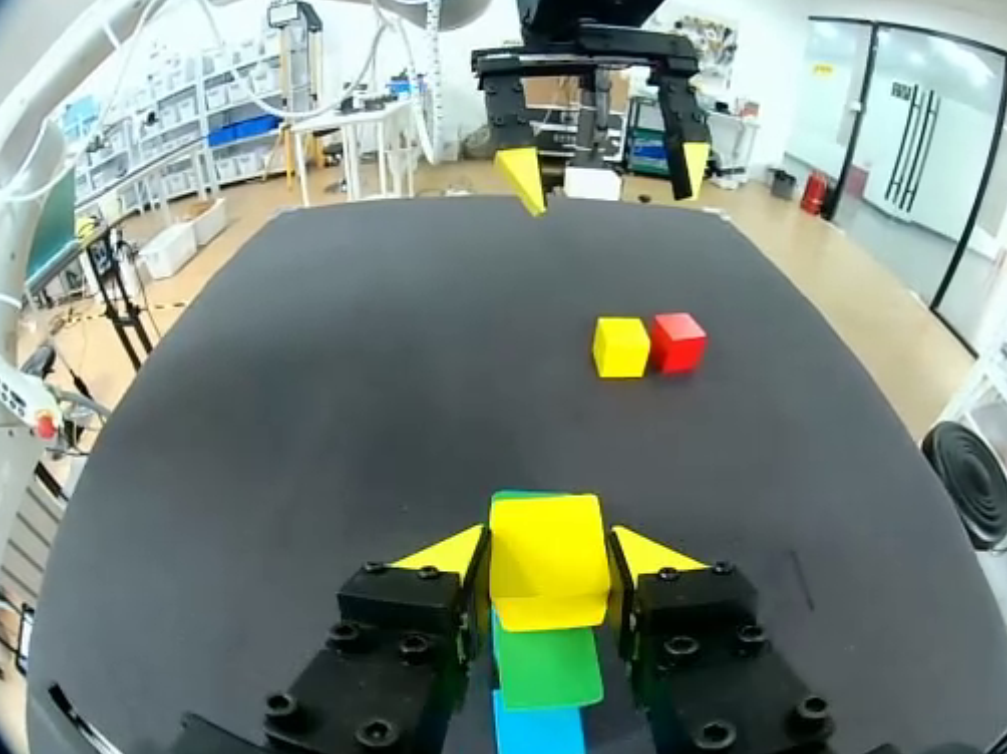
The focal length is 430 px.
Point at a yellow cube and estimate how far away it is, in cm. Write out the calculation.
Location: (620, 347)
Edge pixels: (621, 317), (621, 378)
Apparent size = 378 - 317 = 61 px
True size ≈ 4.1 cm
Distance = focal length · true size / apparent size = 430 · 4.1 / 61 = 28.9 cm
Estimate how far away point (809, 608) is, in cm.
17.1
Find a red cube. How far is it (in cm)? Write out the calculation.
Location: (679, 341)
Edge pixels: (678, 313), (678, 371)
Apparent size = 371 - 313 = 58 px
True size ≈ 4.2 cm
Distance = focal length · true size / apparent size = 430 · 4.2 / 58 = 31.1 cm
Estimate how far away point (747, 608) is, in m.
0.069
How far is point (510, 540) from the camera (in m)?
0.103
